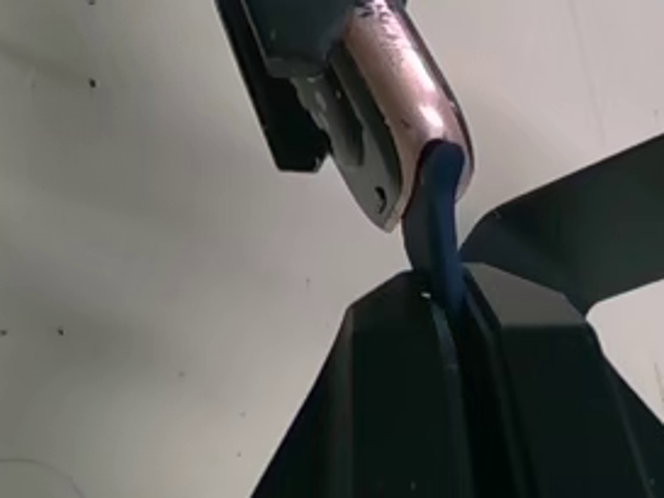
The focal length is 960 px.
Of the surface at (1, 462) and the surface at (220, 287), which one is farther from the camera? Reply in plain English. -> As for the surface at (220, 287) and the surface at (1, 462), the farther away is the surface at (220, 287).
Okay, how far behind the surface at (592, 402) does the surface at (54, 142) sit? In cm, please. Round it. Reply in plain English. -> The surface at (54, 142) is farther from the camera than the surface at (592, 402) by 11 cm.
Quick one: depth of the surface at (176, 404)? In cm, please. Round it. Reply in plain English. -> The depth of the surface at (176, 404) is 18 cm.
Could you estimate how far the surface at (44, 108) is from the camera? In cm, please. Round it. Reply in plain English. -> In camera coordinates, the surface at (44, 108) has a depth of 18 cm.
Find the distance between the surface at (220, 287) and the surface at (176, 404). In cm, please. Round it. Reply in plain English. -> The surface at (176, 404) lies at a distance from the surface at (220, 287) of about 3 cm.
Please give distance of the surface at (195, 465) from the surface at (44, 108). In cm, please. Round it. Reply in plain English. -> The surface at (195, 465) and the surface at (44, 108) are 7 cm apart.
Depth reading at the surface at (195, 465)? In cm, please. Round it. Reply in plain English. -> The camera depth at the surface at (195, 465) is 18 cm.
